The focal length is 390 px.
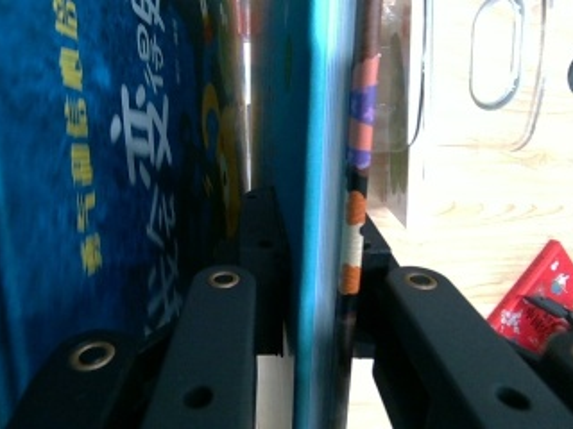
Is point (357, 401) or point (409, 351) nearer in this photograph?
point (409, 351)

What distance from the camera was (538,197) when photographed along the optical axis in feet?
1.652

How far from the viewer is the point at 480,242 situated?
1.566 feet

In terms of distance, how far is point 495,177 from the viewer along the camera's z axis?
47.1 cm

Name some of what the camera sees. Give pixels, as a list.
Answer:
- clear stand (496, 63)
- blue cover (102, 161)

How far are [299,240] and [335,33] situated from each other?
3.6 centimetres

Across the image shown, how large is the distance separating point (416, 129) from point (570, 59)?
0.362 metres

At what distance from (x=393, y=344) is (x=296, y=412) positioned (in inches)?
0.95

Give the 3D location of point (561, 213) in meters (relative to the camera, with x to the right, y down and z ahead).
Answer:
(0.353, -0.001, 0.525)

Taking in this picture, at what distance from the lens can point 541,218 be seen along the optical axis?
51.2cm

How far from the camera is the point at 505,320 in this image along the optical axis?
49.8 centimetres

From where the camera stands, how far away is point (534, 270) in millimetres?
509

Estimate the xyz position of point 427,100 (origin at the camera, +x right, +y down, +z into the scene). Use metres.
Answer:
(0.093, -0.076, 0.265)

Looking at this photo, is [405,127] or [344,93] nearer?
[344,93]

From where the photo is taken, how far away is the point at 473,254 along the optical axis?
47.6 cm

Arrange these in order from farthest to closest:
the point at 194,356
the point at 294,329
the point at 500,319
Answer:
the point at 500,319, the point at 294,329, the point at 194,356

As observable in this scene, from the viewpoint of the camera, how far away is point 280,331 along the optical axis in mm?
88

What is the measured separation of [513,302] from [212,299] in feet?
1.737
